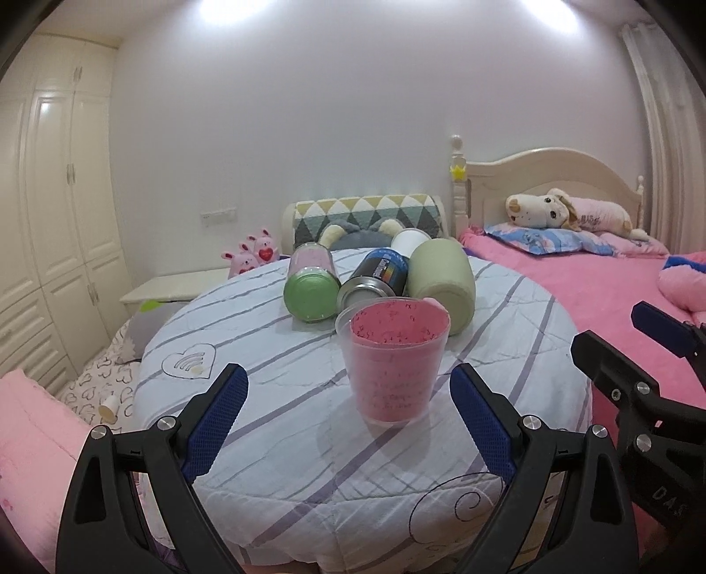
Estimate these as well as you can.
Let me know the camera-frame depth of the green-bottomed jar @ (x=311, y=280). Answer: Looks like 29.2cm.
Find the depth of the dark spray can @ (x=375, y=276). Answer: Roughly 26.3cm.
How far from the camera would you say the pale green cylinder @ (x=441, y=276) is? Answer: Roughly 24.1cm from the viewpoint.
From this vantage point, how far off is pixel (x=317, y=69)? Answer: The depth is 103.5cm.
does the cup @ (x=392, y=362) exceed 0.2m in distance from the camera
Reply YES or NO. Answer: NO
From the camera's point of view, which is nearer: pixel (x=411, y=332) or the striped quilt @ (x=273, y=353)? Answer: Pixel (x=411, y=332) is nearer the lens.
